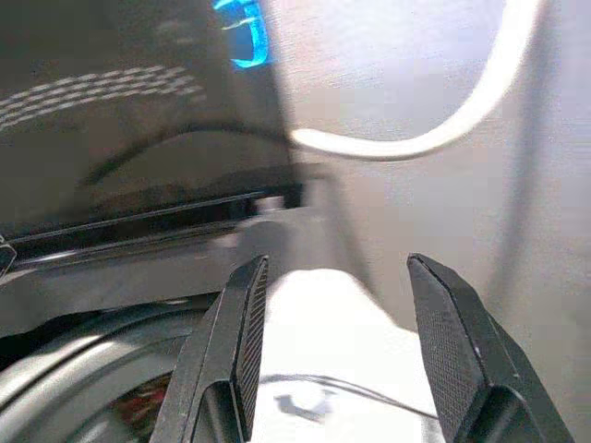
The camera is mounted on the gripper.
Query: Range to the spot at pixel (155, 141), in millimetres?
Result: roughly 371 millimetres
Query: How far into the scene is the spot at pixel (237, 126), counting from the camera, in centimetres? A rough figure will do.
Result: roughly 35 centimetres
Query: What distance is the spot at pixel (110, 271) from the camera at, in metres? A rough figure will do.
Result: roughly 0.40 metres
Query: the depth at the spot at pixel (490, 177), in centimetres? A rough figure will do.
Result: roughly 48 centimetres
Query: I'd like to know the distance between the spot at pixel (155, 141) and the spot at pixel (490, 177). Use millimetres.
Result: roughly 403 millimetres
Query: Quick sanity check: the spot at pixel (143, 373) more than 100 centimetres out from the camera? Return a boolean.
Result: false
